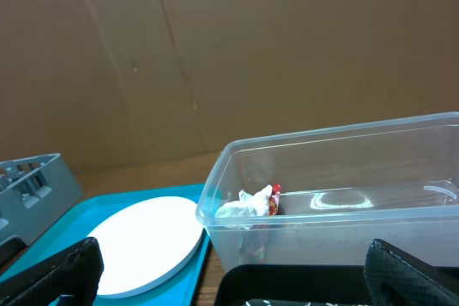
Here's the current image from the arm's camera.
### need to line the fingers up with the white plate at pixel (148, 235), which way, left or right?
left

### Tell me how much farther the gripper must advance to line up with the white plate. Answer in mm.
254

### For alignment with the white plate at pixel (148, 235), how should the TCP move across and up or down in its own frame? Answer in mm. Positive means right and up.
-128, -216

